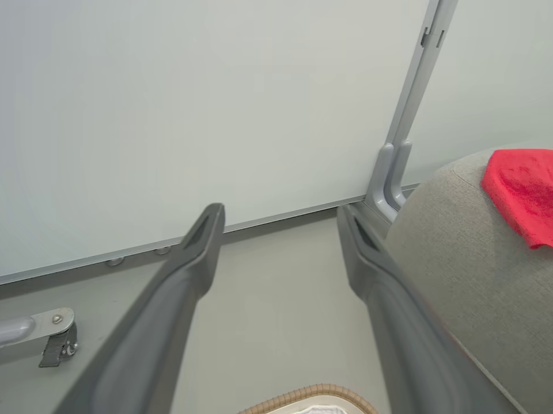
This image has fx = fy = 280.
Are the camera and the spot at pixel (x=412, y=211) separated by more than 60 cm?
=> no
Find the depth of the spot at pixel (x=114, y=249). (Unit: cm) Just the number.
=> 55.3
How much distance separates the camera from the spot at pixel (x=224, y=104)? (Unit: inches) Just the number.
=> 18.8
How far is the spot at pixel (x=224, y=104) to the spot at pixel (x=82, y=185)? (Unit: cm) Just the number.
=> 27.2
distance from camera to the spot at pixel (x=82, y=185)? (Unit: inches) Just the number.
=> 17.8
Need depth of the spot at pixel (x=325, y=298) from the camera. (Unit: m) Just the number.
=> 0.613
